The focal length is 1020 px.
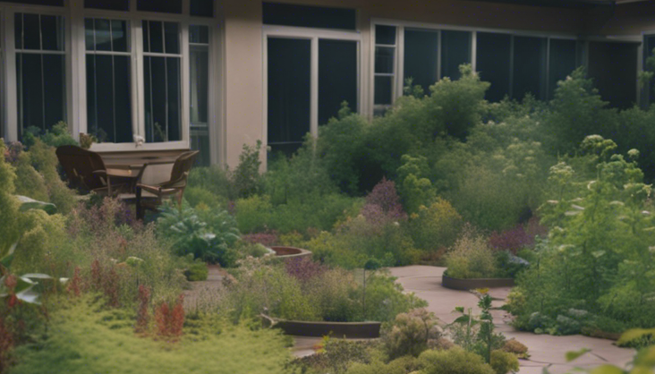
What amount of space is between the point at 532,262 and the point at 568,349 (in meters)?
1.88

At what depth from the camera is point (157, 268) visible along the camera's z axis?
23.8 ft

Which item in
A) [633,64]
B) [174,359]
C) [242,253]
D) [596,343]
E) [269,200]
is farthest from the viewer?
[633,64]

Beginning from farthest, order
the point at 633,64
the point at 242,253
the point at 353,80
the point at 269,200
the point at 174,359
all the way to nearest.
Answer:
the point at 633,64 > the point at 353,80 > the point at 269,200 > the point at 242,253 > the point at 174,359

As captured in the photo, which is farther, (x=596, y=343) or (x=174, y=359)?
(x=596, y=343)

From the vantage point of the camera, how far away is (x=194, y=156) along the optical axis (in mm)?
11002

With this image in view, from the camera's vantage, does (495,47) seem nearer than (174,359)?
No

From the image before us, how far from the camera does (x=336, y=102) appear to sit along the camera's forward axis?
14.5 metres

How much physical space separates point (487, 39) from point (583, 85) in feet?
8.05

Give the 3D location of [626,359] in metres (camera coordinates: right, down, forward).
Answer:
(1.71, 0.98, 5.77)

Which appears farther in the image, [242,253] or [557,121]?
[557,121]

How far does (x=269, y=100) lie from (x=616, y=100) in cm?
687

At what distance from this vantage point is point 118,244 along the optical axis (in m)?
7.74

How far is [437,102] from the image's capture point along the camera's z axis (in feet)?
44.0

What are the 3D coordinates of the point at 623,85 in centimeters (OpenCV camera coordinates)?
(507, -174, 1749)

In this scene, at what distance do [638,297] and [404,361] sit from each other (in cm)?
218

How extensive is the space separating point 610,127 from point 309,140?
389 centimetres

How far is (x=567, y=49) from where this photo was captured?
17.1 metres

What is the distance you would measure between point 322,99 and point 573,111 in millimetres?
3520

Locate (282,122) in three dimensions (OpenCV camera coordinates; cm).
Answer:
(-62, -89, 1405)

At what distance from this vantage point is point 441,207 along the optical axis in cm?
1058

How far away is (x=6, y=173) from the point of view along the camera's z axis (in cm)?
491

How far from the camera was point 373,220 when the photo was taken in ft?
34.0
